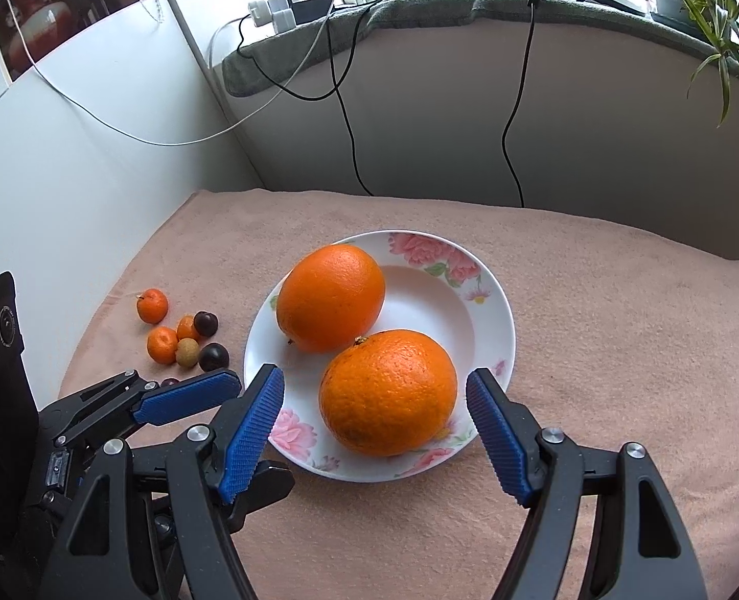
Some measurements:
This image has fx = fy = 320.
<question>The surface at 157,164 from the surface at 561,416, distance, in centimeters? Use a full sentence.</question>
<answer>Taking depth into account, the surface at 157,164 and the surface at 561,416 are 59.4 centimeters apart.</answer>
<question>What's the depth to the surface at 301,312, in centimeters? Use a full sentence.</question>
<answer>The range from the camera to the surface at 301,312 is 18.2 centimeters.</answer>
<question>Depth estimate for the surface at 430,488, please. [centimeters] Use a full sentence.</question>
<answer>Seen from the camera, the surface at 430,488 lies at a depth of 15.5 centimeters.</answer>
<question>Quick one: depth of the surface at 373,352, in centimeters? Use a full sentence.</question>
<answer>The surface at 373,352 lies at roughly 14.3 centimeters from the camera.</answer>
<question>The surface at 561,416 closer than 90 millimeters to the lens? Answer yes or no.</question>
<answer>no</answer>
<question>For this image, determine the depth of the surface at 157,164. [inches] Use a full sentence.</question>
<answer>The surface at 157,164 has a depth from the camera of 15.4 inches.</answer>
